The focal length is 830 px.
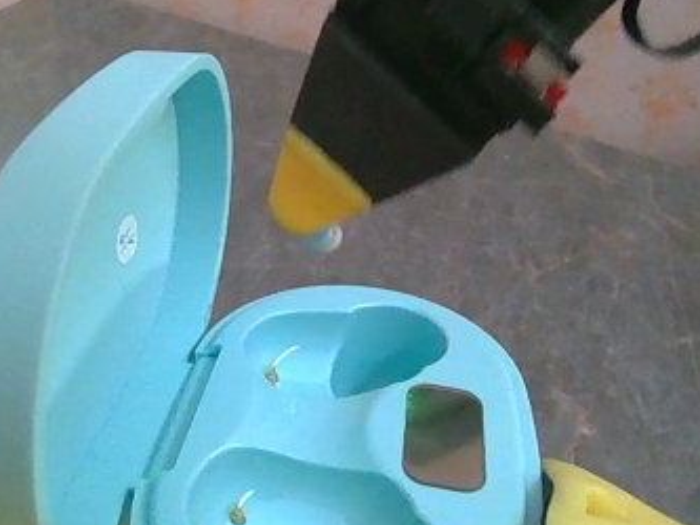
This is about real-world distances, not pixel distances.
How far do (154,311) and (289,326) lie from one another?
0.055ft

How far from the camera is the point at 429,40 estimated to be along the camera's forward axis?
232 millimetres

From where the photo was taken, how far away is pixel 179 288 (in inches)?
4.14

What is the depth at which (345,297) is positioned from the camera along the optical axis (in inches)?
4.29

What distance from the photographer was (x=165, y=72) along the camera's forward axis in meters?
0.076

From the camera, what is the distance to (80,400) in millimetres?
80

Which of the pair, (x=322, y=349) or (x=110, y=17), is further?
(x=110, y=17)

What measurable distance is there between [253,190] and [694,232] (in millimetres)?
339

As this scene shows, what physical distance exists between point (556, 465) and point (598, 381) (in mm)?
443

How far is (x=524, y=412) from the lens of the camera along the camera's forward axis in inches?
3.71

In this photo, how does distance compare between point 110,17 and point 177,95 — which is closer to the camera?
point 177,95

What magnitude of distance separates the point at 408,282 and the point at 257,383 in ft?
1.524

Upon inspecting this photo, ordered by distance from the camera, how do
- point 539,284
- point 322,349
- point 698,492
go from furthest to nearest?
point 539,284, point 698,492, point 322,349

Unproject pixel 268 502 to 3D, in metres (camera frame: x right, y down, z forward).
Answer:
(-0.008, 0.024, 0.083)

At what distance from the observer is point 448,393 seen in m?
0.094

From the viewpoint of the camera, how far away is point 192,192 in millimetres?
104

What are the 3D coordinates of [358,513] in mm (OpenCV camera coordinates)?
(1, 24, 82)

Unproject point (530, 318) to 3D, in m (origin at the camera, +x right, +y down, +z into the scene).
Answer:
(0.117, 0.036, 0.544)

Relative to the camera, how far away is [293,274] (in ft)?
1.796

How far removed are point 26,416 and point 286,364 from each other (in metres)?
0.051

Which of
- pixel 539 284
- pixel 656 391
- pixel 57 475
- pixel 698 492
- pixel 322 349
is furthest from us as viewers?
pixel 539 284

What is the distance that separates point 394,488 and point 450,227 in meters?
0.534

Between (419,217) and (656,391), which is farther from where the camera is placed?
(419,217)
